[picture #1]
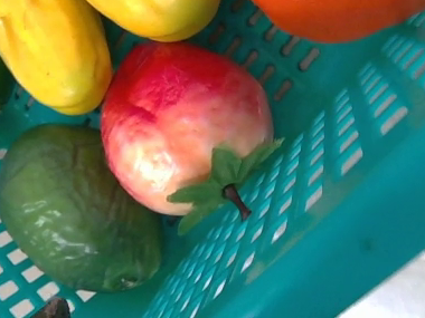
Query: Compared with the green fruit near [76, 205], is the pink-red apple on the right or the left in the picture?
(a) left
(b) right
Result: b
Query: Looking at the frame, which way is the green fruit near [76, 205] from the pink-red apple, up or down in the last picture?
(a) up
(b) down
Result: b
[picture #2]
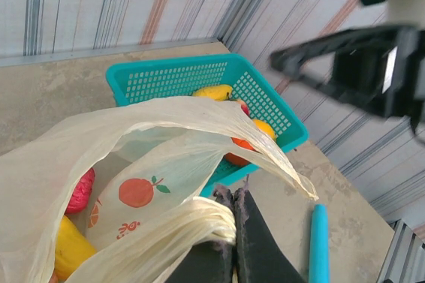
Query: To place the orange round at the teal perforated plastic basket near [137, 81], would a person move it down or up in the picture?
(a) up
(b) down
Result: a
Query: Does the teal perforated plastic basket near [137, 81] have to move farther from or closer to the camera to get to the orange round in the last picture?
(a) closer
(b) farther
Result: a
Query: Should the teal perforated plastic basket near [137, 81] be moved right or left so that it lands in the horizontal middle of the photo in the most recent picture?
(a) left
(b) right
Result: b
